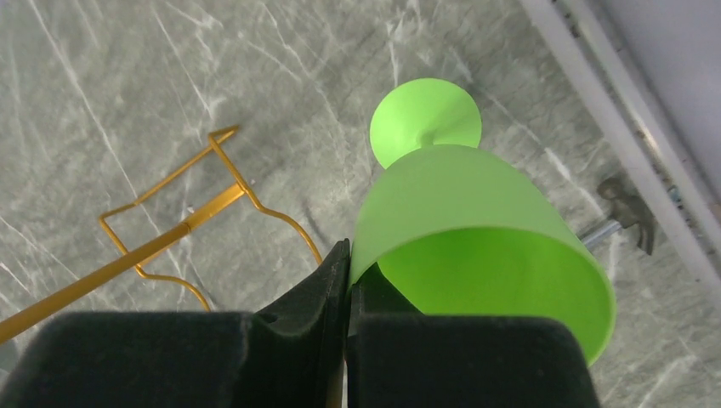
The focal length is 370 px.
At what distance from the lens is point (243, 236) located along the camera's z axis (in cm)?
36.5

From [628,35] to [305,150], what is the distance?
27.0 centimetres

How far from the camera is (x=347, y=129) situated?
0.32 m

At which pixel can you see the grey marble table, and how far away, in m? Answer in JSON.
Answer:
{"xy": [127, 102], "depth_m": 0.347}

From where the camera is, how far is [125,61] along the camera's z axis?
33.6 centimetres

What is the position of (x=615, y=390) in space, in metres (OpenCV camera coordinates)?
(0.231, 0.175, 0.339)

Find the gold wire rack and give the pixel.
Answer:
(169,229)

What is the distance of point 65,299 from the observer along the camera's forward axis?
214 mm

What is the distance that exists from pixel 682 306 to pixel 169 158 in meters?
0.48

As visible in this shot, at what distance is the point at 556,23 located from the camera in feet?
0.89

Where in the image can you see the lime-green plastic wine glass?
(476, 229)

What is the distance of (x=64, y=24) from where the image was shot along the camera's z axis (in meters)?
0.34

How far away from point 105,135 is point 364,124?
26.2 cm

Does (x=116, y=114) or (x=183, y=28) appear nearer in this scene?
(x=183, y=28)

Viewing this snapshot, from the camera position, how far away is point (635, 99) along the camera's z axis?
0.923 ft

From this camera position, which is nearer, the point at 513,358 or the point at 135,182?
the point at 513,358

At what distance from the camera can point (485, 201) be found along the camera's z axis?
0.353 feet

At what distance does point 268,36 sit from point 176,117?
0.12 m

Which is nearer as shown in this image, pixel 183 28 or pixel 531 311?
pixel 531 311

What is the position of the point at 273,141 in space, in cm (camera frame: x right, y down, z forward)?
(-8.4, -5.5, 33.1)
